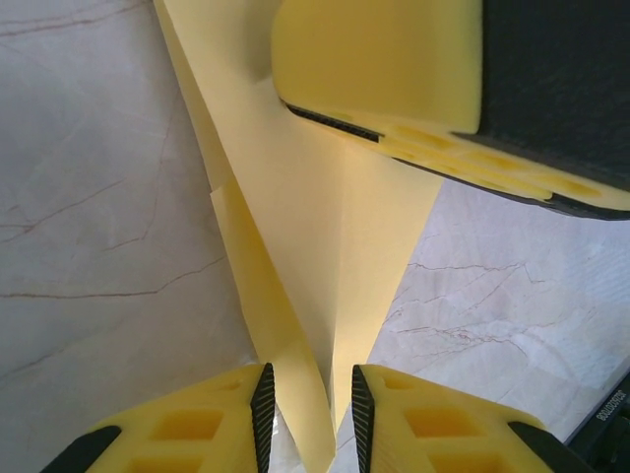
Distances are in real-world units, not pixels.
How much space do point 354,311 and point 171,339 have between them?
0.055 meters

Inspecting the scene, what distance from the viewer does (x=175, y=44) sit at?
7.3 cm

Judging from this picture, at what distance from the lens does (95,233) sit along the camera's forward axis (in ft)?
0.239

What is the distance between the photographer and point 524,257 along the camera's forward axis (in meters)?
0.176

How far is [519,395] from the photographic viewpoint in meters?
0.207

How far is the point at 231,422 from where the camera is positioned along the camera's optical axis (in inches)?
2.49

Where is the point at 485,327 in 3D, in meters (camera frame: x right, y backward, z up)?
(0.078, -0.169, -0.040)

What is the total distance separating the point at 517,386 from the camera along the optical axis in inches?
7.99

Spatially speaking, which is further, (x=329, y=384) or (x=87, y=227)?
(x=329, y=384)

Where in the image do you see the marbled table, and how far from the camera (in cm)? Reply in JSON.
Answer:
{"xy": [98, 246], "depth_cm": 7.4}

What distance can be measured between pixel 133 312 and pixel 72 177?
2.9 centimetres

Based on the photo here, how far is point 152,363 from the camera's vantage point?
8.5 cm

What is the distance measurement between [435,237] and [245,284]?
7.3 centimetres

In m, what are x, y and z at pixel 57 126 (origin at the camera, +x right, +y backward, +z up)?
(-0.043, -0.066, 0.019)

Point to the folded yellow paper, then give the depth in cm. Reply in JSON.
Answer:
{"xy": [315, 246], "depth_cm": 10.3}

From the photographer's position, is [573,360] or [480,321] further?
[573,360]

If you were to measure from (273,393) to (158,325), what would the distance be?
0.032m

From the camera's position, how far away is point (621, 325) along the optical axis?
0.961 ft

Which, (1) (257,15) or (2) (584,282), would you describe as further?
(2) (584,282)
